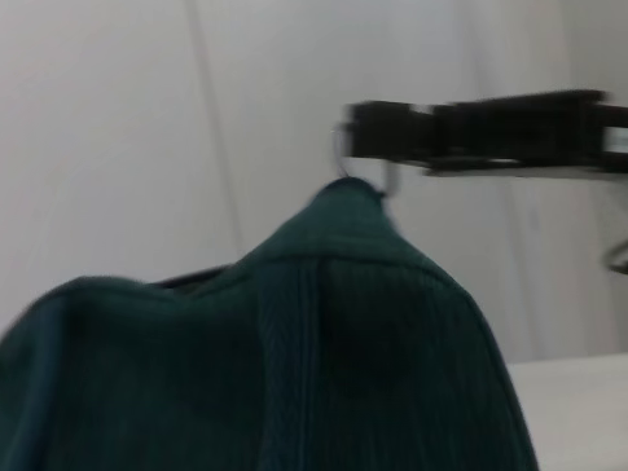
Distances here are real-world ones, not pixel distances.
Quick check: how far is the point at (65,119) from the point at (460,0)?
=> approx. 75.4 centimetres
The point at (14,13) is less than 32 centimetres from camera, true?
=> no
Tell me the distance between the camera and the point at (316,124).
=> approx. 79.6 centimetres
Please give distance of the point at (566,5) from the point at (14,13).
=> approx. 120.6 centimetres
